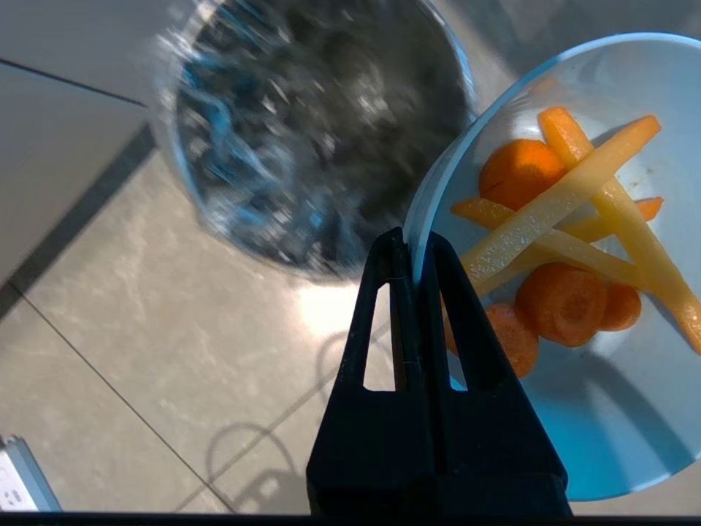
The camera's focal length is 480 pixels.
Input: I need to know: is pixel [498, 39] over 15 inches from the camera?
Output: yes
Input: If you stretched a string from the dish @ [632, 293] straight to the trash bin @ [318, 131], how long would it be (inches)?
Output: They're about 10.2 inches apart.
Input: Can you see whether pixel [689, 209] or the trash bin @ [318, 131] is farther from the camera?
Output: Probably the trash bin @ [318, 131].
Input: The dish @ [632, 293] is how far from the camera (inches)?
Output: Somewhere near 6.2 inches.
Input: More than 8.4 inches between the camera and pixel [584, 277]?
Output: no
